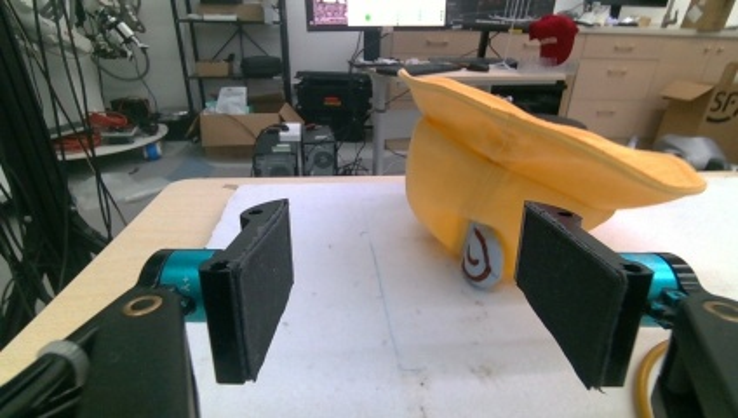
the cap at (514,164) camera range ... 21cm
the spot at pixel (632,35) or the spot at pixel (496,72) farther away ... The spot at pixel (632,35)
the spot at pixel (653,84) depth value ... 269cm
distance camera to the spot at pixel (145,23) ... 268cm
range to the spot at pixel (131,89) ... 278cm
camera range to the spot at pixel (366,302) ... 25cm
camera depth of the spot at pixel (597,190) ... 19cm
